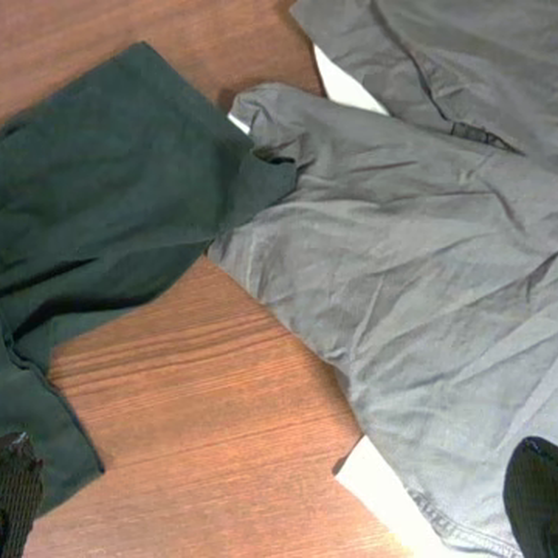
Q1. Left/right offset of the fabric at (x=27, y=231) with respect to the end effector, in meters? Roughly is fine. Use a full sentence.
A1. Laterally, the fabric at (x=27, y=231) lies away from the gripper tips by 0.22 m to the left.

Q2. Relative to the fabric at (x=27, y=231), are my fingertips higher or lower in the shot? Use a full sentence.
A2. In the shot, the fingertips appear lower than the fabric at (x=27, y=231).

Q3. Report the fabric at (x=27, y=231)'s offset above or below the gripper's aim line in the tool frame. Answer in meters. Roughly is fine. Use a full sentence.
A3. The up/down move of the end effector in its own frame that lines it up with the fabric at (x=27, y=231) is 0.08 m down.

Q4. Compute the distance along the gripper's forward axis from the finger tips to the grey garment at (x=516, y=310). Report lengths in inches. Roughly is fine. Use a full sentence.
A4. The forward offset of the grey garment at (x=516, y=310) from the gripper's fingertips along the tool axis is 10 in.

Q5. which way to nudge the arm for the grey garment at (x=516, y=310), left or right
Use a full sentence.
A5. Horizontally, the grey garment at (x=516, y=310) is offset from the gripper to the right.

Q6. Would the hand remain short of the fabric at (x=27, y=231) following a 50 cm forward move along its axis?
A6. No

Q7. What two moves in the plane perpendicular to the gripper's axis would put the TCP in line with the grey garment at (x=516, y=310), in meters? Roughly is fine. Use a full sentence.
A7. The in-plane displacement from the gripper axis to the grey garment at (x=516, y=310) amounts to 0.18 m to the right and 0.11 m down.

